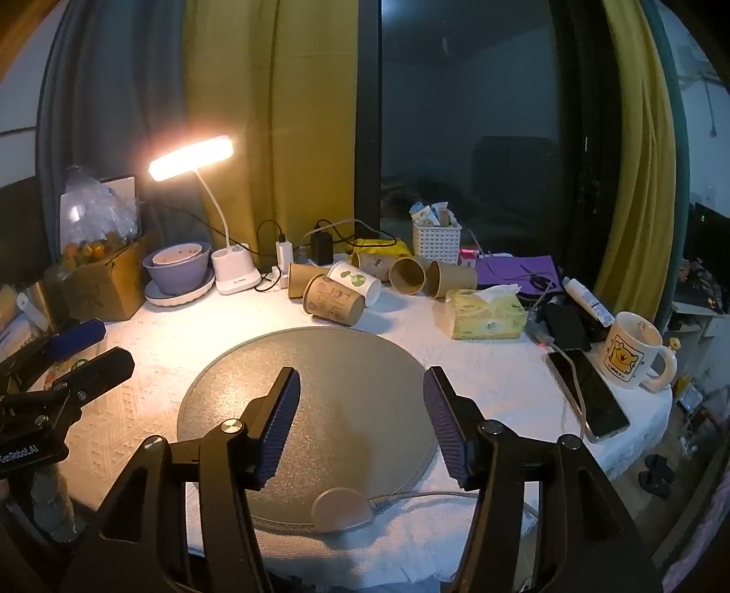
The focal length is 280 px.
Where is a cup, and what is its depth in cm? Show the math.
Position in the image: (328, 299)
Edges: (306, 288), (360, 317)
Span in the image = √((360 - 306)² + (317 - 288)²) = 61 px
Actual span ≈ 9.8 cm
Depth = focal length · actual span / span in the image = 280 · 9.8 / 61 = 45.0 cm
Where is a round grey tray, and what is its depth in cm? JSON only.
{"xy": [361, 433], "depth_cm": 26.7}
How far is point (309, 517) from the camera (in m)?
0.182
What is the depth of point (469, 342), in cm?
40.2
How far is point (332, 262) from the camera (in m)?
0.620
